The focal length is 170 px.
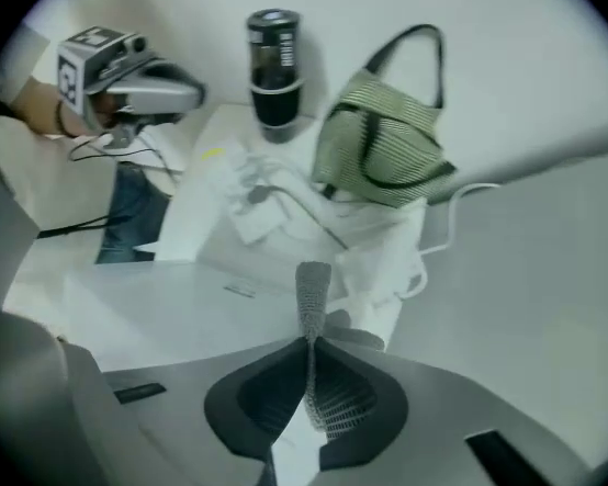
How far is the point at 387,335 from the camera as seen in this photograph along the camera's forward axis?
36.4 cm

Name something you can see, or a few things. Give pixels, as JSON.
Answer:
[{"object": "grey mesh cloth", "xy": [311, 292]}]

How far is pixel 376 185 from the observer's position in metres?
0.295

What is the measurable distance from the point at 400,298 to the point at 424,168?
0.303 metres

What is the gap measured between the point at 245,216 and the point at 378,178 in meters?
0.268

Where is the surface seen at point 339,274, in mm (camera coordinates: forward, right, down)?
(365, 81, 72)

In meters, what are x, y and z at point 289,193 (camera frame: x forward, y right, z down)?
(0.361, -0.033, -0.110)

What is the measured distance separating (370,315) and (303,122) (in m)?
0.505

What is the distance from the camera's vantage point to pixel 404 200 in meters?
0.312

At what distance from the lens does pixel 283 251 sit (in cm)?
36.1

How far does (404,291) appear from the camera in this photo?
36.1 cm

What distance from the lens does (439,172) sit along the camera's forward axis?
8.50 inches

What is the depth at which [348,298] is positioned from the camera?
1.112 feet

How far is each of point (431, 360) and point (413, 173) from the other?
50.5cm

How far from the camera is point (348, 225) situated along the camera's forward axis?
14.92 inches
